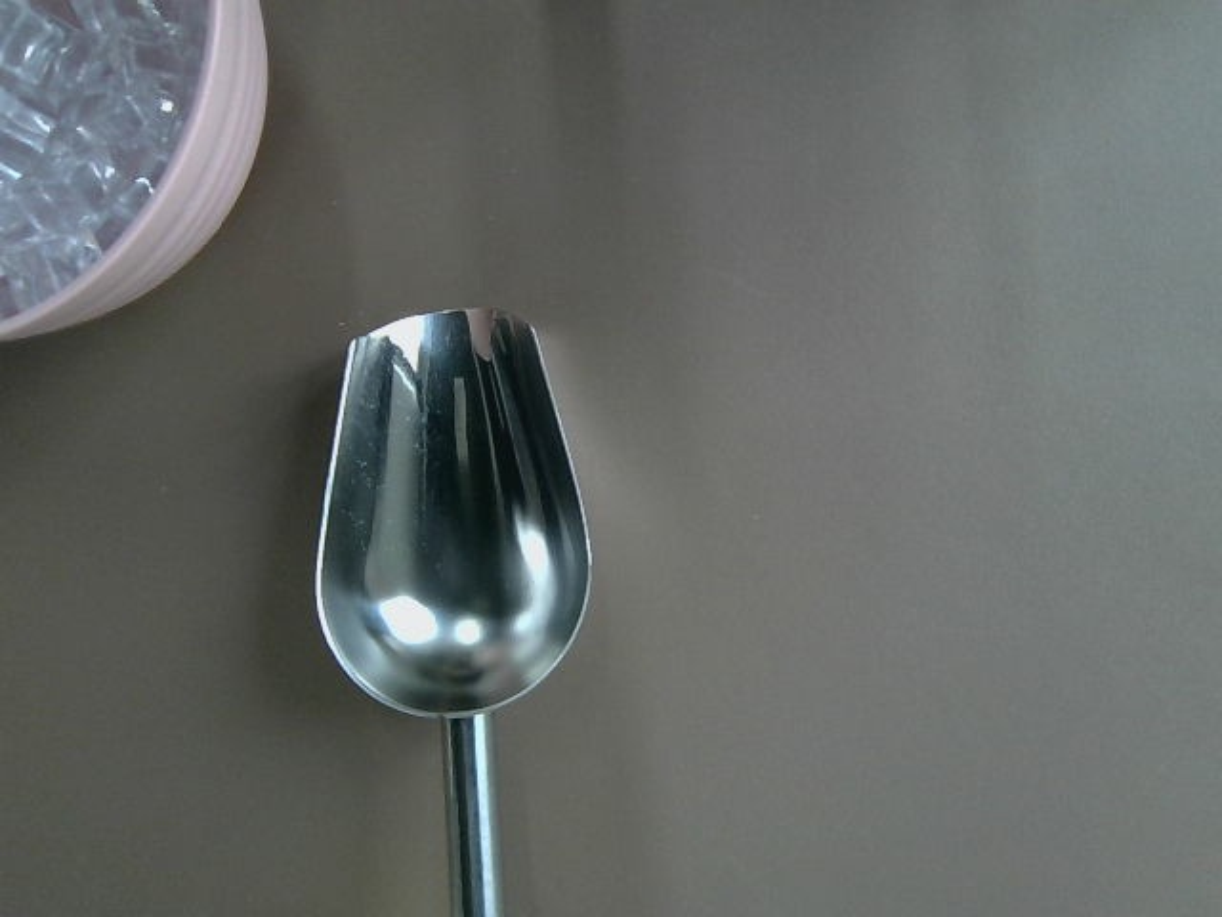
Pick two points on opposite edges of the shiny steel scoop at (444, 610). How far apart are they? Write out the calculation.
True size ≈ 9.4 cm
Endpoints: (317, 601), (580, 621)
Size in the image = sqrt((580 - 317)^2 + (621 - 601)^2) = 264 px
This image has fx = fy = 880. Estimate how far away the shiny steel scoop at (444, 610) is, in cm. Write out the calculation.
Depth = focal length * true size / size in the image = 880 * 9.4 / 264 = 31.3 cm
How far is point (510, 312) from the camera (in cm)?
34.1
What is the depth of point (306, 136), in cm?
34.5
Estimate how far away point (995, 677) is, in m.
0.33
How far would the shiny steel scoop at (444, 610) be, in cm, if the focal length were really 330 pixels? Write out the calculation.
Depth = focal length * true size / size in the image = 330 * 9.4 / 264 = 11.8 cm
